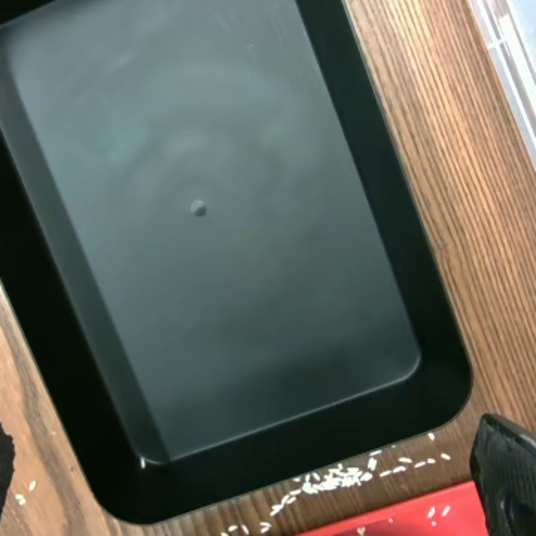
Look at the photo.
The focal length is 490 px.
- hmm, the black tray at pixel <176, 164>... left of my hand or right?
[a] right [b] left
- b
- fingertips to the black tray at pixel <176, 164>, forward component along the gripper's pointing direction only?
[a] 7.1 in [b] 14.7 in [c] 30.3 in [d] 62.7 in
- a
